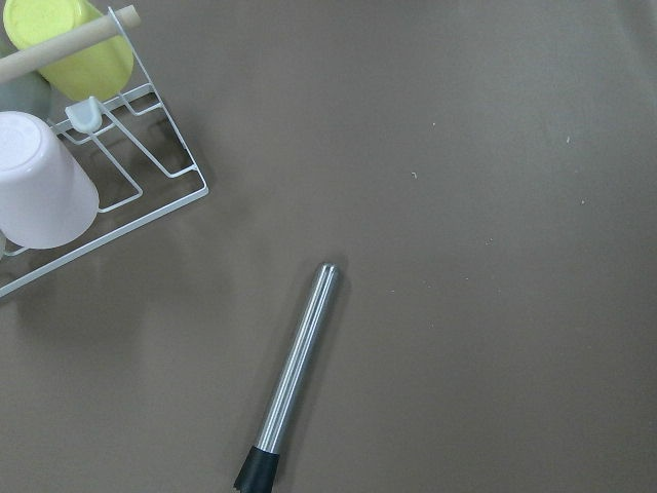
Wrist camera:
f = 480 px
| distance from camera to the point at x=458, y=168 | 19.7 in |
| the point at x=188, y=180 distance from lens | 18.8 in |
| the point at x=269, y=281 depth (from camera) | 17.9 in |
